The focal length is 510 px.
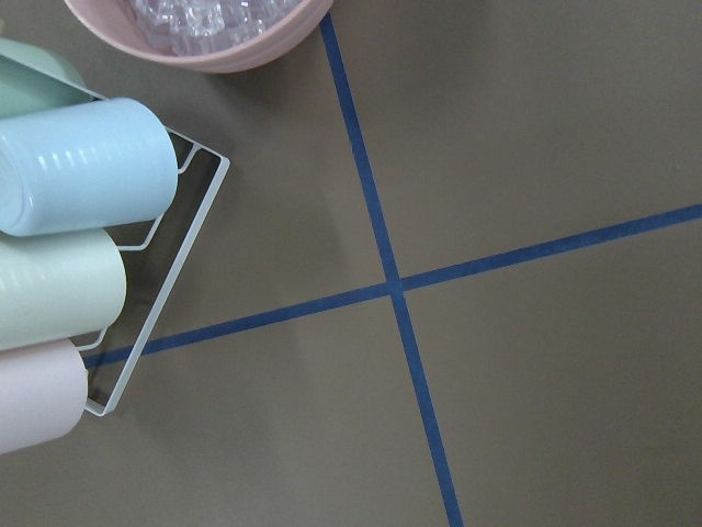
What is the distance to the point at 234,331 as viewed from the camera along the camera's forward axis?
1.288 ft

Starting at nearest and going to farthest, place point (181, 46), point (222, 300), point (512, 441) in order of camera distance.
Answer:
point (181, 46), point (512, 441), point (222, 300)

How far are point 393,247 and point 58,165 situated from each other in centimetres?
21.7

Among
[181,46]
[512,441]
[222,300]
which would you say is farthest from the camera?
[222,300]

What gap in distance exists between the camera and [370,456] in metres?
0.38

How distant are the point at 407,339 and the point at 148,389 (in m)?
0.21

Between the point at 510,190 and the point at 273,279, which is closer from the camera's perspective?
the point at 510,190

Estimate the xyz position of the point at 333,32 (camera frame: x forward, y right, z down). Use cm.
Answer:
(37.8, -1.3, -17.3)

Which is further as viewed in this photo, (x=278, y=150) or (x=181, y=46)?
(x=278, y=150)

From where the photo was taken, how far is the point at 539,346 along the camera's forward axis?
361mm

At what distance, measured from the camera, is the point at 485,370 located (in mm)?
367

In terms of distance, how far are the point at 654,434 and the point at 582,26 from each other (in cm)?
28.6

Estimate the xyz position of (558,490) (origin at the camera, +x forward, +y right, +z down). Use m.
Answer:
(0.361, 0.147, 0.158)

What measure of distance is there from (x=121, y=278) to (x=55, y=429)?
0.10m

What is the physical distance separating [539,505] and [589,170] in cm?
23.9

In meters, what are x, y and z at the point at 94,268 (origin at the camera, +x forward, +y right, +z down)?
(0.294, -0.148, 0.001)

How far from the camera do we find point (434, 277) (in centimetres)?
37.0

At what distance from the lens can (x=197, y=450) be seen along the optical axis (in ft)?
1.31

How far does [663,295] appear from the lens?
0.35m

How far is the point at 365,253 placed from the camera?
0.38 meters

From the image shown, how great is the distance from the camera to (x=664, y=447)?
350 mm

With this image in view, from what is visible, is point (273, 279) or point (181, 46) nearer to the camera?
point (181, 46)

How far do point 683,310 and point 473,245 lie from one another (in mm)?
148
